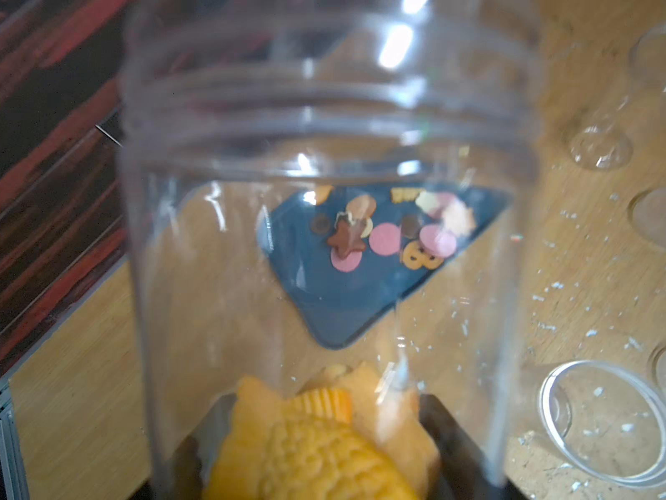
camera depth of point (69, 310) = 45.8cm
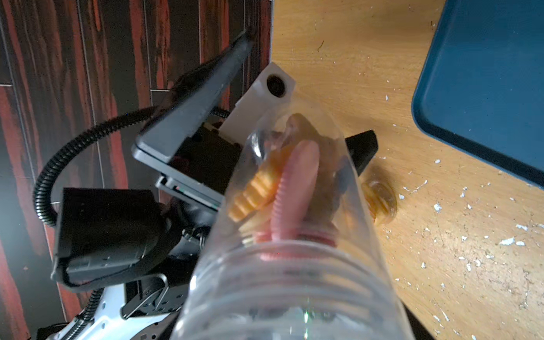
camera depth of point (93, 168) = 61.1cm
